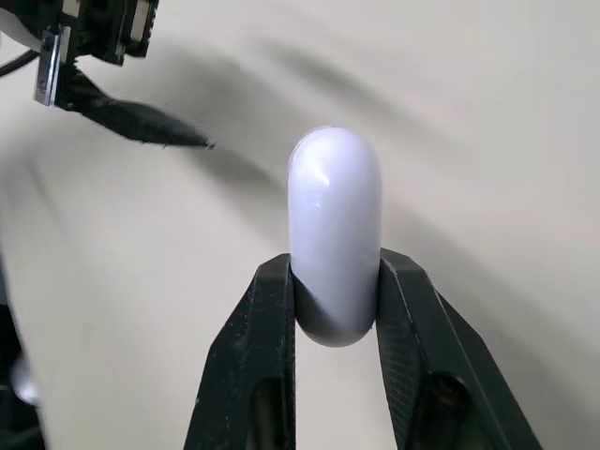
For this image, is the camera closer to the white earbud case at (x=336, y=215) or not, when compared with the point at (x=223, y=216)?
Yes.
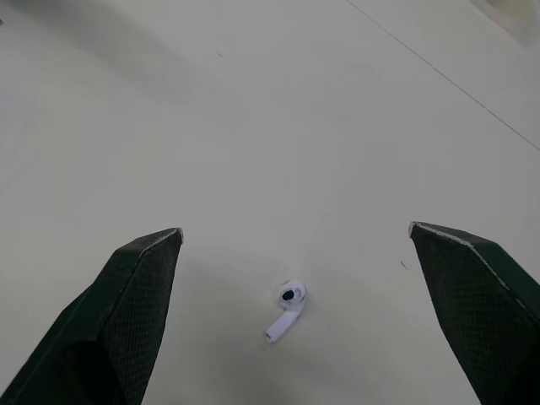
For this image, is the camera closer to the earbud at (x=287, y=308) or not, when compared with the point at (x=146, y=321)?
No.
